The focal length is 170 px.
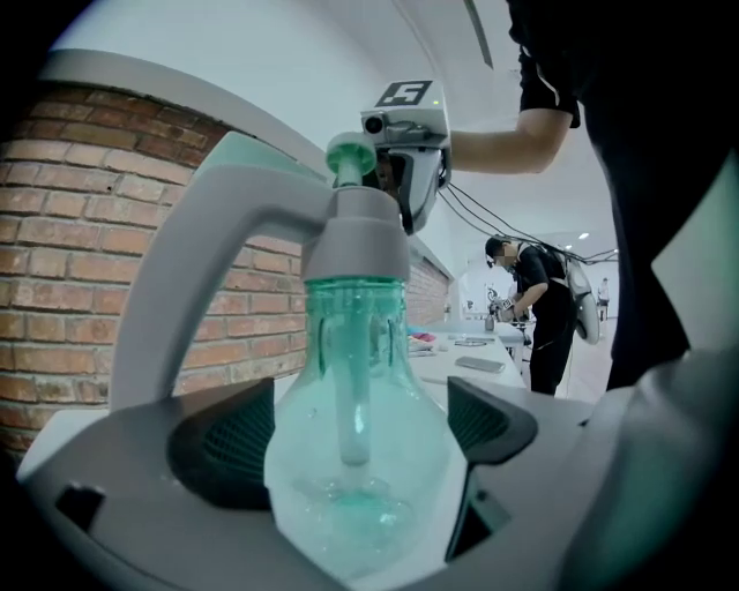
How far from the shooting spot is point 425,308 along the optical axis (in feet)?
5.62

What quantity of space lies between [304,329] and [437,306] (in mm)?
1995

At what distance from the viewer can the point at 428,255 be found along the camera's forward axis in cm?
152.3

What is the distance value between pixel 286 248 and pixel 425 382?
1.837ft

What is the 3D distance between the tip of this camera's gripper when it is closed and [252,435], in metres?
0.08

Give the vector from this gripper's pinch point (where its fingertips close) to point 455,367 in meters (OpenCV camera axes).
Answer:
(0.273, 0.176, 0.397)

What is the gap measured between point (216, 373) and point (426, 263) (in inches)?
73.28

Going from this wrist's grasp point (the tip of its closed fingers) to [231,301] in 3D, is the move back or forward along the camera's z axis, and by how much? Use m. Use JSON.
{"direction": "forward", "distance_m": 0.241}

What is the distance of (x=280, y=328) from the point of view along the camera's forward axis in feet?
1.50

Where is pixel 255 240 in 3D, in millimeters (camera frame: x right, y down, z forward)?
(-301, -150, 404)

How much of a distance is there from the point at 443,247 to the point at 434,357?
1638mm

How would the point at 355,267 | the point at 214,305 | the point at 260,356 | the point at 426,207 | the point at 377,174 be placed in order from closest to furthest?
the point at 355,267, the point at 426,207, the point at 377,174, the point at 214,305, the point at 260,356

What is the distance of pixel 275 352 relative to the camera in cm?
43.7

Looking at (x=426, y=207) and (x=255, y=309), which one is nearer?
(x=426, y=207)

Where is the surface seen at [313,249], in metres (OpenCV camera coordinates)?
(-0.030, -0.025, 0.089)

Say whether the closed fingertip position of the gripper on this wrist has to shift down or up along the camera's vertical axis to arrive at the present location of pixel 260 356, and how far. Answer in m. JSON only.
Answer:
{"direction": "down", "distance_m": 0.102}

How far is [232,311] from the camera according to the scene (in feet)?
1.15

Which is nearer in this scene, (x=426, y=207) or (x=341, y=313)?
(x=341, y=313)

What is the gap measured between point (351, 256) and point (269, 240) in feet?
1.53

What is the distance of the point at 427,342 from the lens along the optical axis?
85.4 centimetres

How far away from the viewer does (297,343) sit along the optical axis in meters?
0.50

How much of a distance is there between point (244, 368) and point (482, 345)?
91.8 centimetres

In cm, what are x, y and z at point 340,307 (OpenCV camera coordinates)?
(-1.4, 0.5, 8.5)

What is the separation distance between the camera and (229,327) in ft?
1.12

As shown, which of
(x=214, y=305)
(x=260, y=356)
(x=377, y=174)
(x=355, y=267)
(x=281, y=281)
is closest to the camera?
(x=355, y=267)

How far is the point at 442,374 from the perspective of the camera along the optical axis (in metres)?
0.47

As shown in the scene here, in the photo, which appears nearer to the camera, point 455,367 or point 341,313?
point 341,313
